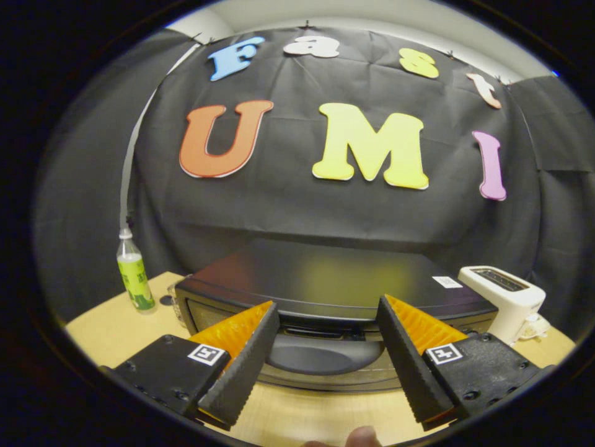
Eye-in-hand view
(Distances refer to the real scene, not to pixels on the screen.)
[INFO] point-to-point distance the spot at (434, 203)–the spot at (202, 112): 972 mm
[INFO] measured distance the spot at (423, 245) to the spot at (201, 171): 824 mm
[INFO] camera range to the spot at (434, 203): 550 mm
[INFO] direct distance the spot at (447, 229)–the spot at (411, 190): 213 mm
